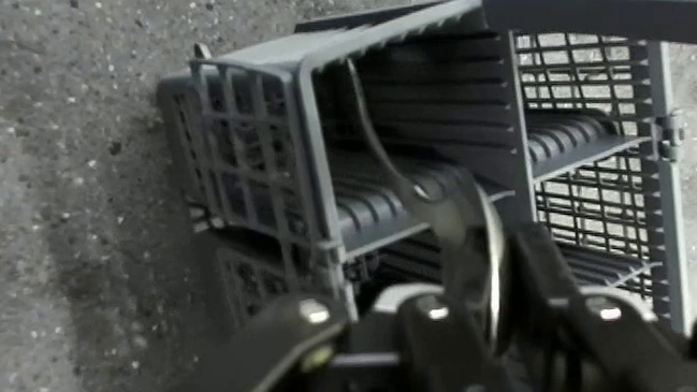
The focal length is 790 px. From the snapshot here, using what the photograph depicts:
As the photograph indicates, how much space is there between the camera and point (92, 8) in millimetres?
291

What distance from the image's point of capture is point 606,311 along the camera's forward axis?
0.415 ft

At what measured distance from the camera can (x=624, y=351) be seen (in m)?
0.11

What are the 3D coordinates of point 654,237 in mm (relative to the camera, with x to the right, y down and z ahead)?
(117, 16, 301)

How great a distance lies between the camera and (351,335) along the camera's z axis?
12.0 cm

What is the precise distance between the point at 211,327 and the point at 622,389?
247 millimetres

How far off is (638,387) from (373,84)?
230 millimetres

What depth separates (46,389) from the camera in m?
0.30

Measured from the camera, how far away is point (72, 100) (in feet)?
0.95

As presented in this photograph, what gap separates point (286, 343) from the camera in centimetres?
11.6

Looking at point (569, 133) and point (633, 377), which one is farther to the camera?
point (569, 133)

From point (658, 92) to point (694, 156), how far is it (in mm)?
236

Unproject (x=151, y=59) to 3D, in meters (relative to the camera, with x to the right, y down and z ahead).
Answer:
(-0.076, -0.053, 0.305)

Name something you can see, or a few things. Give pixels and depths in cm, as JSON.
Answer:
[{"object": "cutlery box", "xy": [260, 121], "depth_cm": 24.2}, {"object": "spoon", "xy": [451, 216], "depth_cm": 16.9}]

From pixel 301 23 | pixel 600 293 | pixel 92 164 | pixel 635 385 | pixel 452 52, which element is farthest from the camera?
pixel 301 23

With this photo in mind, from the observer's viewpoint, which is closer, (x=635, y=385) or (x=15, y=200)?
(x=635, y=385)

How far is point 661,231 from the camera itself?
299mm

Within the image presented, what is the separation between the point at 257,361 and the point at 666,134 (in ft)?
0.77
